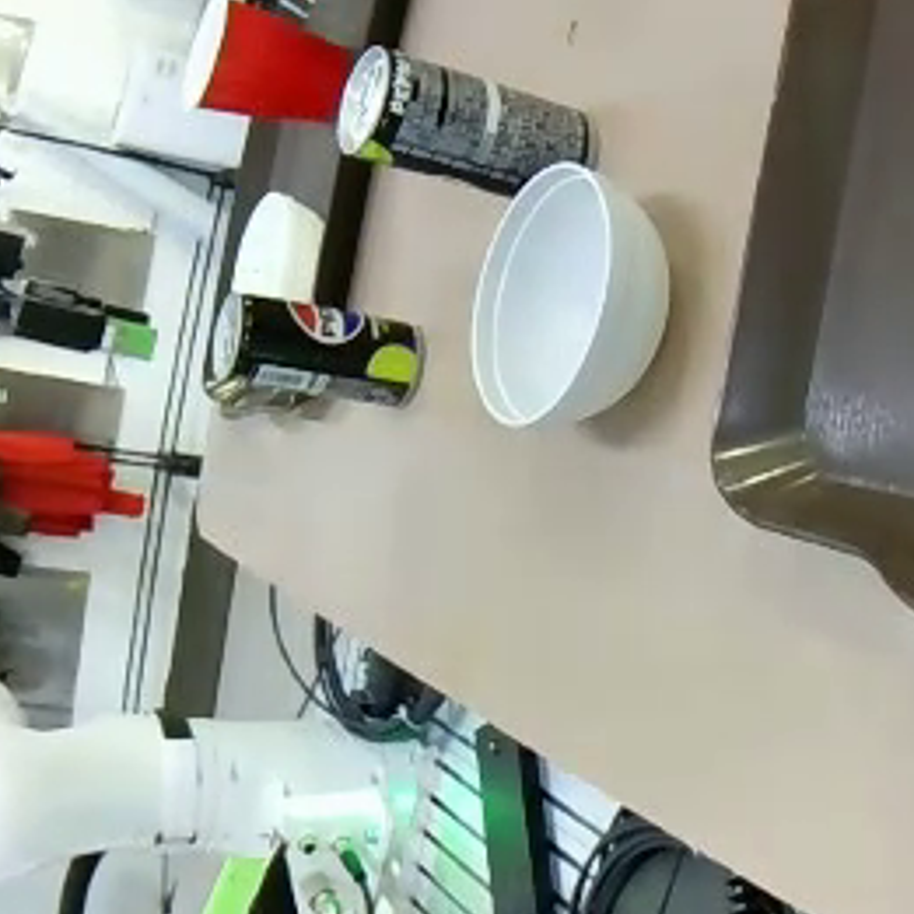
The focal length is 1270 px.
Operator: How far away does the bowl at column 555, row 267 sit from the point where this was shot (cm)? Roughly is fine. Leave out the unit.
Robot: 57
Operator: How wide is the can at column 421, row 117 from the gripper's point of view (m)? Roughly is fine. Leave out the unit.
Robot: 0.05
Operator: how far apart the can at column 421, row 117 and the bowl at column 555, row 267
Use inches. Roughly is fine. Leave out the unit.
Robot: 4
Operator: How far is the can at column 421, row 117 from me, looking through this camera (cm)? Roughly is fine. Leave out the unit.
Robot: 54
